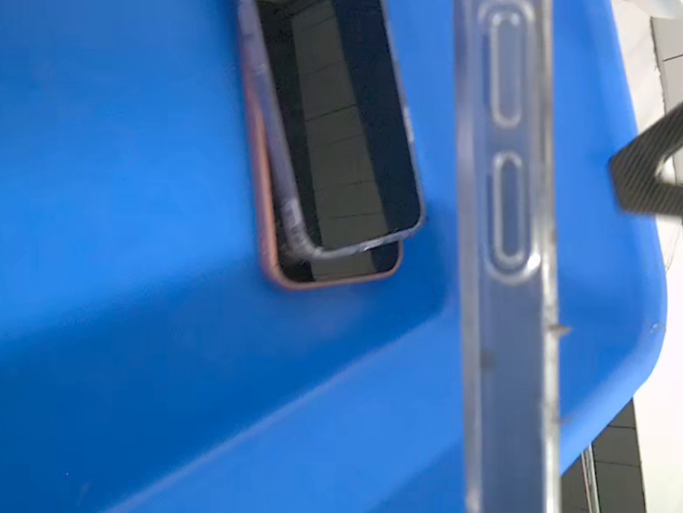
Judging by eye, point (x=519, y=149) is 6 cm from the camera.
In camera coordinates, point (x=181, y=510) has a depth of 24 cm.
The camera's distance to point (x=358, y=316) comes out to 30 cm.
From the lens, point (x=272, y=190) is about 27 cm away.
